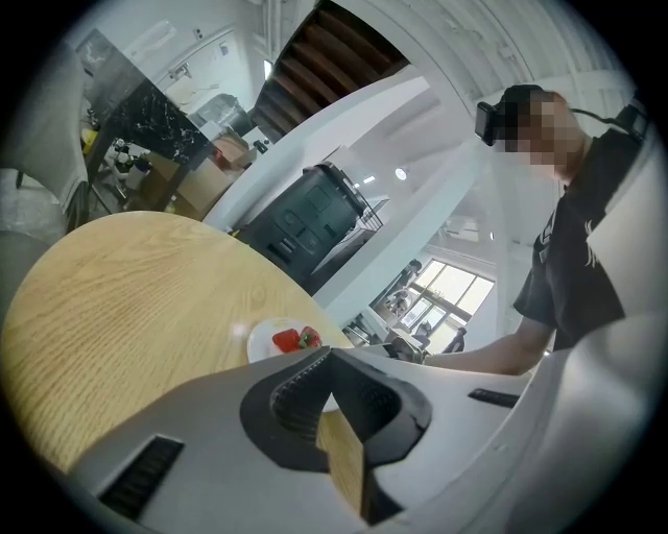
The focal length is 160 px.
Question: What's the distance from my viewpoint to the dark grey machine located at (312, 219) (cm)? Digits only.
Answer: 102.3

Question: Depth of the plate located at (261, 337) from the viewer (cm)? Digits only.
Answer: 16.7

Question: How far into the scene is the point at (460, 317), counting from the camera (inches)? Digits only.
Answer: 175.7

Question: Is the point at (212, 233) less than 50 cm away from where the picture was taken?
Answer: yep

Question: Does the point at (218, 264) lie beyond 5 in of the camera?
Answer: yep

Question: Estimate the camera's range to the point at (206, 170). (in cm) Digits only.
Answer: 63.2

